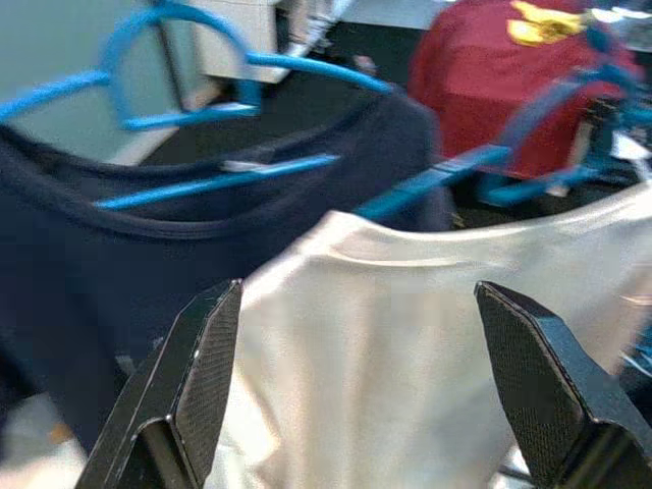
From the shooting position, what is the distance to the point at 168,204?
0.865 feet

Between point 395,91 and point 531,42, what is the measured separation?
1136 millimetres

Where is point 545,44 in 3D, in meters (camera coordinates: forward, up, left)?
(1.136, 0.545, -0.618)

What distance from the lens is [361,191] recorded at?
0.282 meters

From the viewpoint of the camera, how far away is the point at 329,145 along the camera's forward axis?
0.267 m

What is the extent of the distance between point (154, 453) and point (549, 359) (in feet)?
0.236

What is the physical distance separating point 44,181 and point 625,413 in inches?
10.25

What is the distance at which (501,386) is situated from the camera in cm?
9.7

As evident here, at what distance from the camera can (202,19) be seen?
21.2cm

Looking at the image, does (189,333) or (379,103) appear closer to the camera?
(189,333)

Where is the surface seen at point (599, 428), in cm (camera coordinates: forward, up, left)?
(6.5, -3.0, -4.4)

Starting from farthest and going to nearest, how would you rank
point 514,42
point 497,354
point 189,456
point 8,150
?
point 514,42, point 8,150, point 497,354, point 189,456

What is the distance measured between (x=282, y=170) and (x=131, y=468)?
21.5 cm

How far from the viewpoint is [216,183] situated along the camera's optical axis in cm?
26.2

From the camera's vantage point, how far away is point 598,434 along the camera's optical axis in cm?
6.6

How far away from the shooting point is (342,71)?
0.240 meters

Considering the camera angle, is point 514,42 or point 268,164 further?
point 514,42

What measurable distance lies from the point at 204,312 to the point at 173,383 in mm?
19

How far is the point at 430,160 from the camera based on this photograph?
288 mm

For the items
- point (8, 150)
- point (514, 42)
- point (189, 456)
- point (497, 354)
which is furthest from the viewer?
point (514, 42)

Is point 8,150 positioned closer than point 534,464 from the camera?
No

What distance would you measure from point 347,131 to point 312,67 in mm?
49

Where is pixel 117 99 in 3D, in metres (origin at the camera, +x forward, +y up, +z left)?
(0.212, 0.073, 0.107)
